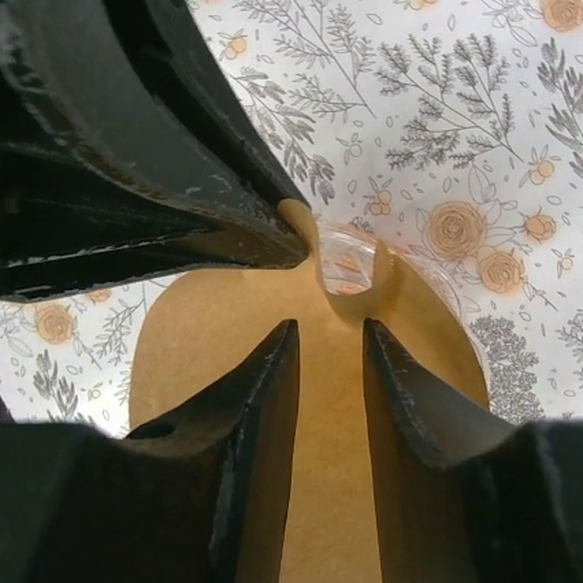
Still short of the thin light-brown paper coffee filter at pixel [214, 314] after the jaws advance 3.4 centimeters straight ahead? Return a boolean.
False
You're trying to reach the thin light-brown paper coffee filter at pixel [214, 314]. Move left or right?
Left
